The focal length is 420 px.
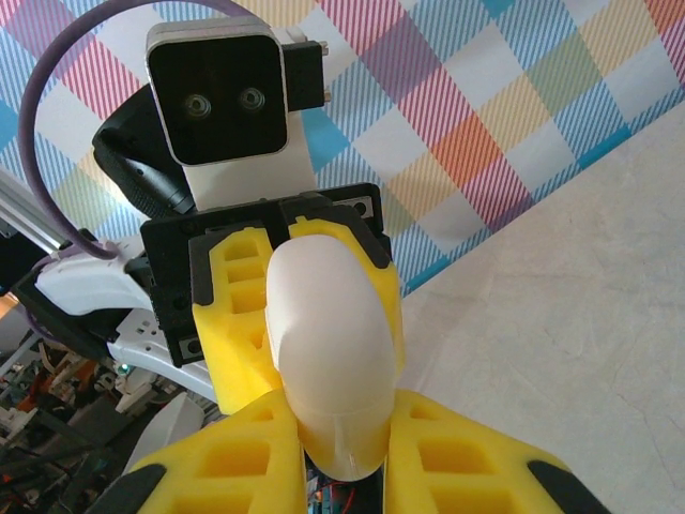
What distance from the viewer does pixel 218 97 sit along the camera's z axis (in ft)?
0.450

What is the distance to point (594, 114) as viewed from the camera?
65.1cm

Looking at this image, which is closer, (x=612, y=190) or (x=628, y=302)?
(x=628, y=302)

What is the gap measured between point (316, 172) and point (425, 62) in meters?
0.230

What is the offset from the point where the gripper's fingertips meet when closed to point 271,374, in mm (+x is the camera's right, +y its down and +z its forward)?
(-17, -9, 4)

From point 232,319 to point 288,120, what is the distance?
76mm

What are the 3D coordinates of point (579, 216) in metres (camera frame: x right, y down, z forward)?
(0.327, -0.056, 0.565)

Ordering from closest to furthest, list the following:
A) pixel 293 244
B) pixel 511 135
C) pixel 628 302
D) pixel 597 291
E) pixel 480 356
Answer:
pixel 293 244 → pixel 628 302 → pixel 597 291 → pixel 480 356 → pixel 511 135

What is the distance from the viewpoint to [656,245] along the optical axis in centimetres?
45.1

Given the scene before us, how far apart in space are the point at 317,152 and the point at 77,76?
366mm

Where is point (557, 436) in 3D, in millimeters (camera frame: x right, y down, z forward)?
(201, 163, 382)

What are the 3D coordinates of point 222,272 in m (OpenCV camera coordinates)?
(-0.034, 0.004, 0.125)

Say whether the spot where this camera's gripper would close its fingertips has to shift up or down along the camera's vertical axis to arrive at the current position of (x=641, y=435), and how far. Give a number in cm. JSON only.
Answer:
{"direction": "down", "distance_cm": 10.8}

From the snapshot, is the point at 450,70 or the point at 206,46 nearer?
the point at 206,46

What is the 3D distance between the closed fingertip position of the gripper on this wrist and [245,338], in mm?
31

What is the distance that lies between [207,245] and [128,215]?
2.128 feet

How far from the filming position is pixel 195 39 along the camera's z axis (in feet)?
0.409

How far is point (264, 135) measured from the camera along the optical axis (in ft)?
0.489

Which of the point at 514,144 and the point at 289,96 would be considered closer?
the point at 289,96

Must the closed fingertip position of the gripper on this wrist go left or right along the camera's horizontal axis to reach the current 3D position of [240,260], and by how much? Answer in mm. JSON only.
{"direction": "left", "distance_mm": 31}

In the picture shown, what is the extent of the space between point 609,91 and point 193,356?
72.6 centimetres

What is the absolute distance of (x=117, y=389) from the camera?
1332mm

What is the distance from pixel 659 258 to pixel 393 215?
0.376 metres

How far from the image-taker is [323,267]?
0.079m

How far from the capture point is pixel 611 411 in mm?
365

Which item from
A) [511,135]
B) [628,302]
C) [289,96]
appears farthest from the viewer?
[511,135]

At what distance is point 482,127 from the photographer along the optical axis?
0.655m
